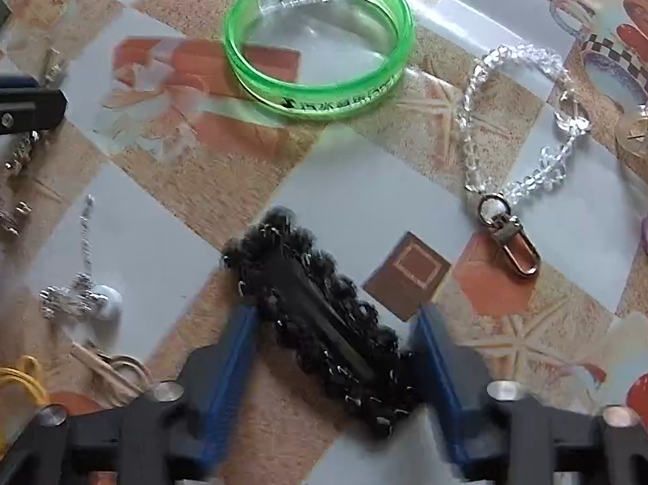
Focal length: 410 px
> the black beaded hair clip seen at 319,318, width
Roughly 2.6 cm.
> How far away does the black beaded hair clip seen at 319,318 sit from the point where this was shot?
That's 12.0 cm.
